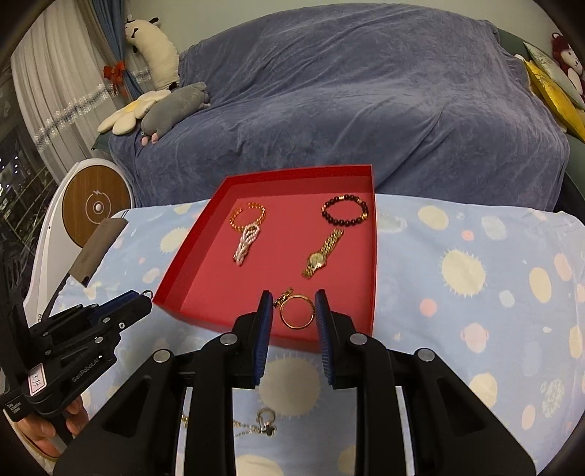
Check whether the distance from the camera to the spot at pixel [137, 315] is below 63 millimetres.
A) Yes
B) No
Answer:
B
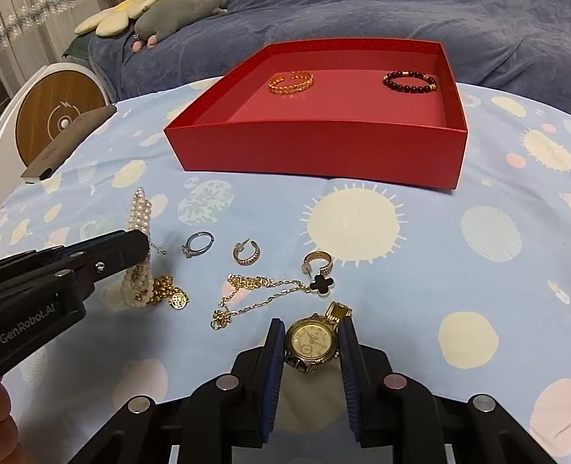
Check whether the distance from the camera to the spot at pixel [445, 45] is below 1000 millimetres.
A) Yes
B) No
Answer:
A
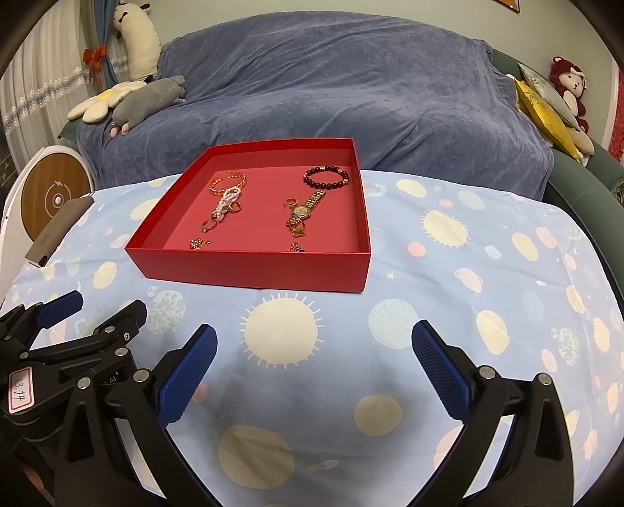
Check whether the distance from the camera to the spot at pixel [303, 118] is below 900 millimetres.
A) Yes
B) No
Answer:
A
